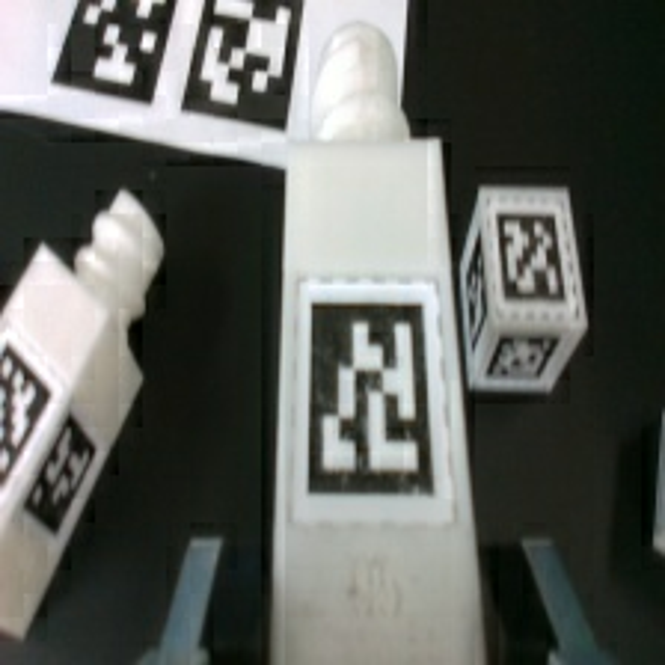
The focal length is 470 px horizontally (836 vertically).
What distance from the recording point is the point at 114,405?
6.40 inches

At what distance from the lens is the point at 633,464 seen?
168 mm

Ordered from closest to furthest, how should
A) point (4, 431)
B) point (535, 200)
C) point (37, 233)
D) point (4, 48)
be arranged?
point (4, 431) < point (535, 200) < point (37, 233) < point (4, 48)

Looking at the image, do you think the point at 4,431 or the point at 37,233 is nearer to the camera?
the point at 4,431

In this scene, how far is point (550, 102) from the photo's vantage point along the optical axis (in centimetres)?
21.2

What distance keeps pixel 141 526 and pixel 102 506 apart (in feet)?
0.05

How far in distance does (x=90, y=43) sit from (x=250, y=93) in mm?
78

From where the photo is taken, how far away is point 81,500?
6.30 inches

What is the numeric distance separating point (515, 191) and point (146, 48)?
0.546 feet

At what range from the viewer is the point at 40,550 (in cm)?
14.7

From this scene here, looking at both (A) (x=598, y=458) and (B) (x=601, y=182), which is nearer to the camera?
(A) (x=598, y=458)

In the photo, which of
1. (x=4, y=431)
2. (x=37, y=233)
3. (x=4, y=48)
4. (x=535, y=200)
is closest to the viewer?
(x=4, y=431)

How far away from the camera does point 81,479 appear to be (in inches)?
6.21

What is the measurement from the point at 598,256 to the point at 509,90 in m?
0.06

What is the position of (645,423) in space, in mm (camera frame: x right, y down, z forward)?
(113, 20, 172)

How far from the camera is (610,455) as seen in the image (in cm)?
16.8

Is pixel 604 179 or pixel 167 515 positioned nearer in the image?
pixel 167 515

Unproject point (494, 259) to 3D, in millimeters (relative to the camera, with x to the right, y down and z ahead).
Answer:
(52, -13, 155)

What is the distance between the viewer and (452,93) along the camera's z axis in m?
0.21

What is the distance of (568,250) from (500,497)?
0.05 meters

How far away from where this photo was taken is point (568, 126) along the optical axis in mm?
208

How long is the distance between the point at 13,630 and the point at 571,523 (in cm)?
18.2

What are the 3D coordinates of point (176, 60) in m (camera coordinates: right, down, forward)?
(-0.074, -0.069, 0.216)
